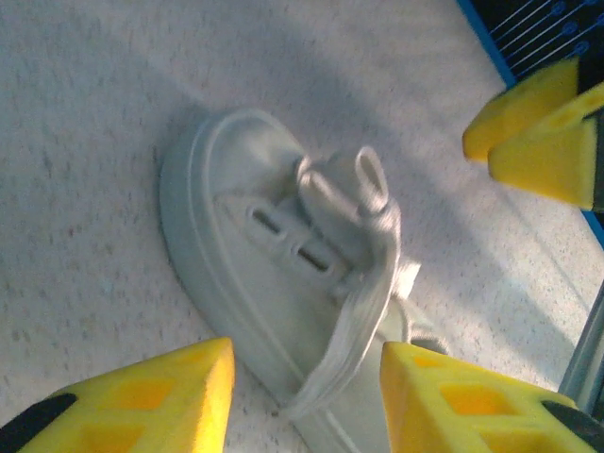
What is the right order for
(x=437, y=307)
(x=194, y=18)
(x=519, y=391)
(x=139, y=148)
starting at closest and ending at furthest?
(x=519, y=391) → (x=139, y=148) → (x=194, y=18) → (x=437, y=307)

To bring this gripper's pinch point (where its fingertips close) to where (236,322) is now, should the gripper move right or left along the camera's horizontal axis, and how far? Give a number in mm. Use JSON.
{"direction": "left", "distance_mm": 35}

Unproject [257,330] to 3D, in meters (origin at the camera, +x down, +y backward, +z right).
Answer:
(0.052, -0.183, -0.022)

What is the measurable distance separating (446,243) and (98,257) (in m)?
0.296

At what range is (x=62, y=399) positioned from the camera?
6.4cm

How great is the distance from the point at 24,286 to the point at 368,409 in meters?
0.169

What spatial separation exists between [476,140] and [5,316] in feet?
0.787

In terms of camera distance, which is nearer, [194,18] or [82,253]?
[82,253]

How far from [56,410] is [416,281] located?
287 millimetres

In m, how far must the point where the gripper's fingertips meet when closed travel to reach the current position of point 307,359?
0.089

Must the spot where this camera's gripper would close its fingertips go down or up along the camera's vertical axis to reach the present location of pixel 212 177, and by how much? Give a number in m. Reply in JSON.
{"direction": "up", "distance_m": 0.059}

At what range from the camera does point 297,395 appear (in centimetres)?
17.6

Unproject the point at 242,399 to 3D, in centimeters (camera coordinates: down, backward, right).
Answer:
(9.6, -20.1, -3.3)

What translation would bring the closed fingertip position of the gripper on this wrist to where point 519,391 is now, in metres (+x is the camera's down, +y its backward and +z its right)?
(-0.004, 0.027, 0.038)

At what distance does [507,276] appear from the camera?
1.287 ft

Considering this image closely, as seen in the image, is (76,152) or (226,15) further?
(226,15)

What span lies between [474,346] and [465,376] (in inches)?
11.40

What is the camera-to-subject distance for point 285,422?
0.688ft

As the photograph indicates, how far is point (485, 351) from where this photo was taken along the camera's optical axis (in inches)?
12.94

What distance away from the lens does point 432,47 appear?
0.492 meters

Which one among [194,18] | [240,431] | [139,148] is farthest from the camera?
[194,18]

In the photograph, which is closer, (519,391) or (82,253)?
(519,391)

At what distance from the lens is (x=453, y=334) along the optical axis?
31.3 cm

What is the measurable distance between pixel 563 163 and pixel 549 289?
367 millimetres

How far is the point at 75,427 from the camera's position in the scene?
0.057 meters

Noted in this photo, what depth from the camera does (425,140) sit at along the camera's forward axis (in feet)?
1.306

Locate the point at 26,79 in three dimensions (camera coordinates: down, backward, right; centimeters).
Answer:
(-7.9, -19.7, -14.9)
